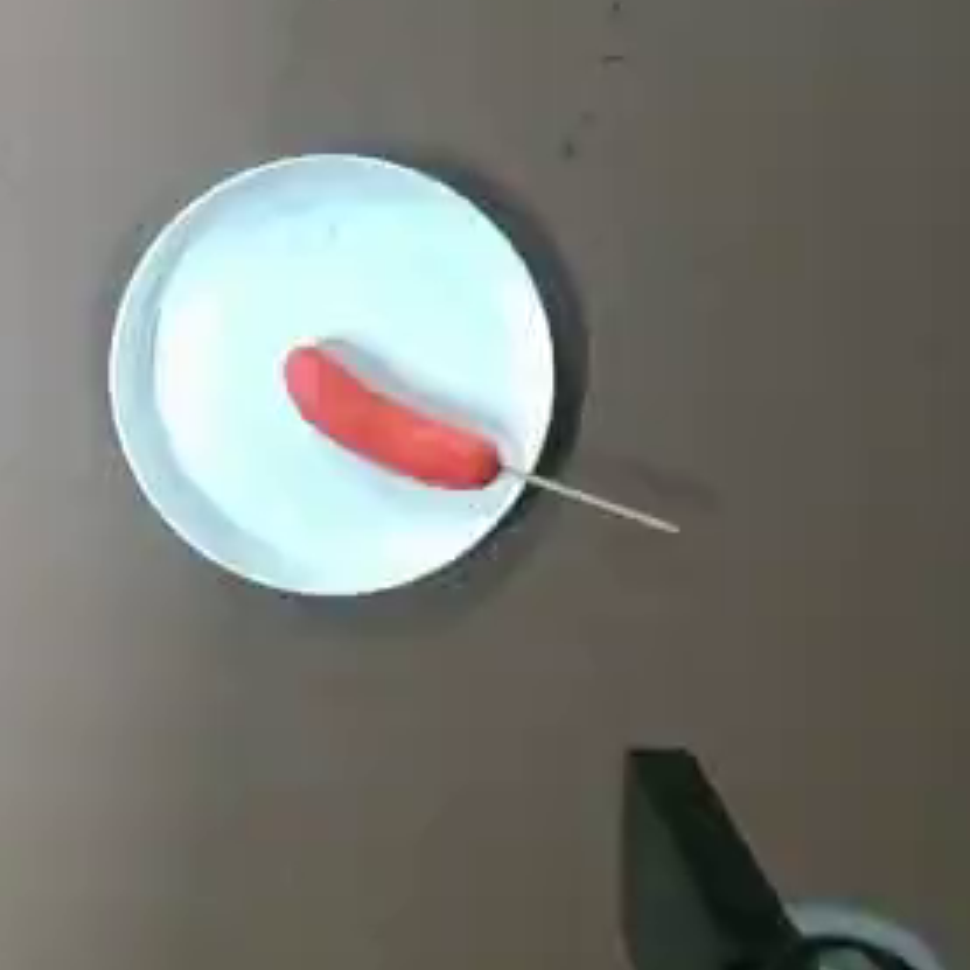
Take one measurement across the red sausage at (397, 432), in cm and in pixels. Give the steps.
Real span ~ 9.3 cm
Endpoints: (286, 371), (485, 481)
Apparent span = sqrt((485 - 286)**2 + (481 - 371)**2) = 227 px
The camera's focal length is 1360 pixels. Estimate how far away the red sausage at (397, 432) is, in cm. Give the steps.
Distance from the camera = focal length * real span / apparent span = 1360 * 9.3 / 227 = 55.7 cm
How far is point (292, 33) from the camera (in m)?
0.571
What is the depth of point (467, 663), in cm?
58.7
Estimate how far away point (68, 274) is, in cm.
58.2
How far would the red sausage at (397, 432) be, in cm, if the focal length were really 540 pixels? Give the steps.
Distance from the camera = focal length * real span / apparent span = 540 * 9.3 / 227 = 22.1 cm
